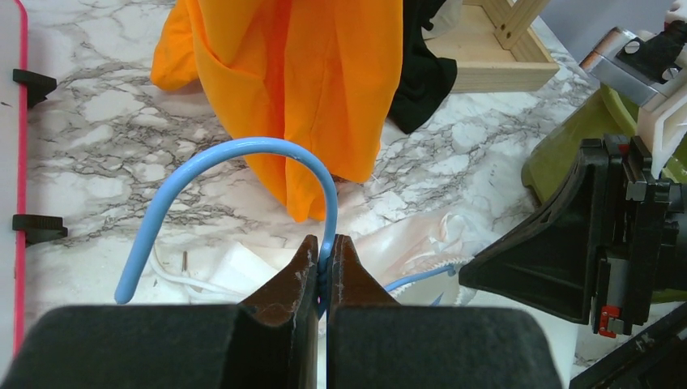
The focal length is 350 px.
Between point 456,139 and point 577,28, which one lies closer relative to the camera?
point 456,139

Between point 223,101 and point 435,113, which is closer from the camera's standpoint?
point 223,101

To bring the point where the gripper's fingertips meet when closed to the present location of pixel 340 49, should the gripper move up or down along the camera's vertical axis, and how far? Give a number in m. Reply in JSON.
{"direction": "up", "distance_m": 0.117}

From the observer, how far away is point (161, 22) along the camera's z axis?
459mm

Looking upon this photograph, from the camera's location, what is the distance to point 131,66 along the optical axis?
415 mm

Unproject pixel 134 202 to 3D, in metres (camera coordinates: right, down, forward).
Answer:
(-0.211, 0.003, 0.344)

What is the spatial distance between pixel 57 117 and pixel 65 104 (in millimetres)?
18

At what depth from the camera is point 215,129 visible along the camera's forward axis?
408mm

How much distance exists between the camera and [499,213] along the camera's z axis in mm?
474

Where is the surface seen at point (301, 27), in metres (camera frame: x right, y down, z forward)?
(-0.029, -0.108, 0.221)

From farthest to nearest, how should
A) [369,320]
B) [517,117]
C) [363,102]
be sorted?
[517,117], [363,102], [369,320]

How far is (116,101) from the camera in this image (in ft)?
1.272

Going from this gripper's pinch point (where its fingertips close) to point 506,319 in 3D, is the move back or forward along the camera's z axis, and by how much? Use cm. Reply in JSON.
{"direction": "back", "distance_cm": 11.6}

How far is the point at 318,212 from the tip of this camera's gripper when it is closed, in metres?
0.228

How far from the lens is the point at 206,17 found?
17.9cm

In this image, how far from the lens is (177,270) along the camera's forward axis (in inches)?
12.88

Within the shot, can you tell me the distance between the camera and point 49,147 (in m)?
0.344

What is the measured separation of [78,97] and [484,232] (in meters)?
0.499

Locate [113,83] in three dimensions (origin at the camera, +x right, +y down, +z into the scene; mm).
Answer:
(-268, -131, 396)

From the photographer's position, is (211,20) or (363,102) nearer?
(211,20)

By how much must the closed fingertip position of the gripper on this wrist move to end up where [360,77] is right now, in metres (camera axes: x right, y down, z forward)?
(0.017, -0.102, 0.091)

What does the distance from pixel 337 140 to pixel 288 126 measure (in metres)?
0.059

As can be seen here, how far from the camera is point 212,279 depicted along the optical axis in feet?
1.077

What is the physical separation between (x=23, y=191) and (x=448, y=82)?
0.492 metres

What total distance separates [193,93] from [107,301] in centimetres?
24.9

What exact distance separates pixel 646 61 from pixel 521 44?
0.553 meters

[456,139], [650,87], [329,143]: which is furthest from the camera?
[456,139]
